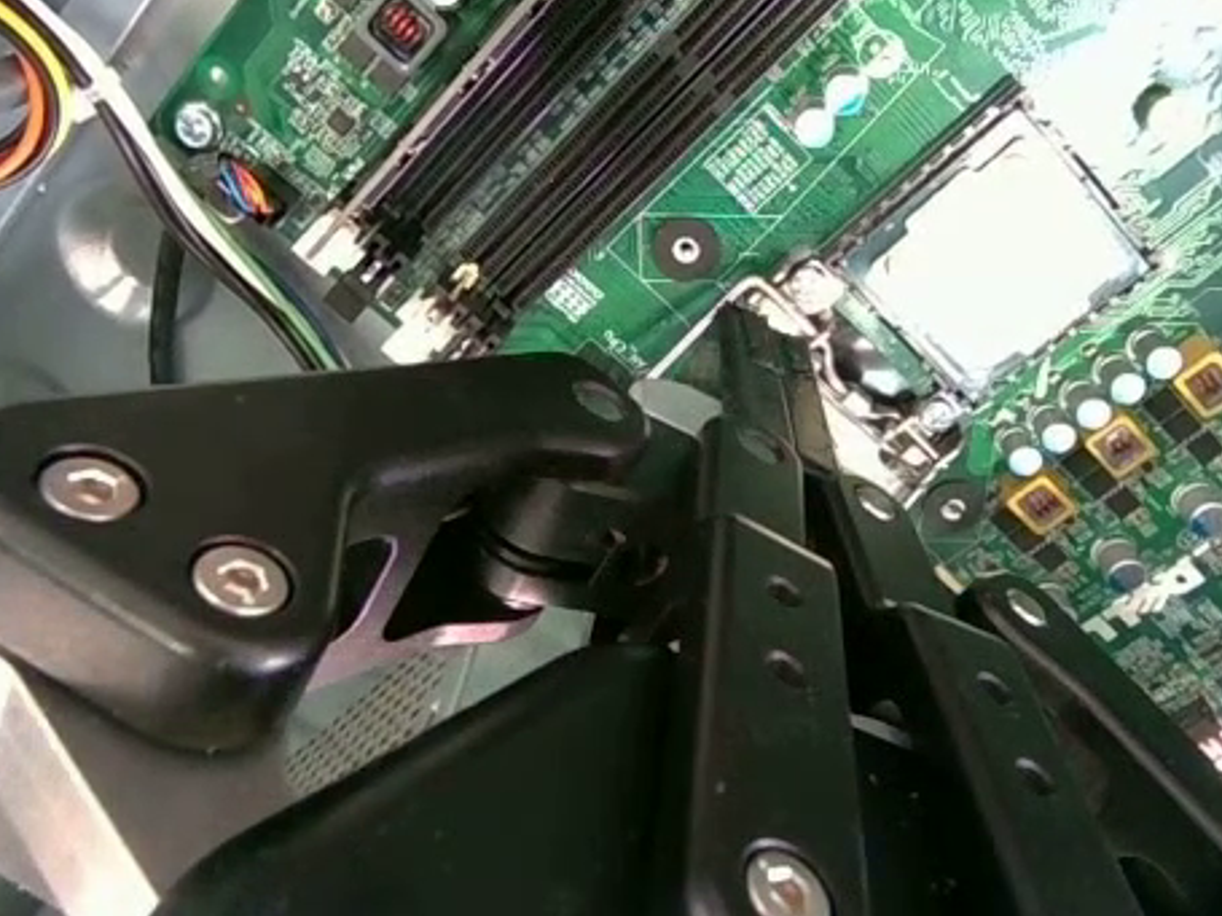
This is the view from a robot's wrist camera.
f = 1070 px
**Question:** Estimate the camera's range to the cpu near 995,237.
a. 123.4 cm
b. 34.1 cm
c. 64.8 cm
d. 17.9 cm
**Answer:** d.

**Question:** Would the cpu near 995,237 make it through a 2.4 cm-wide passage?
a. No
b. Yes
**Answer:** a.

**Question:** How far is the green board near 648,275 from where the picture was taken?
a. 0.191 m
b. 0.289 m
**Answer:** a.

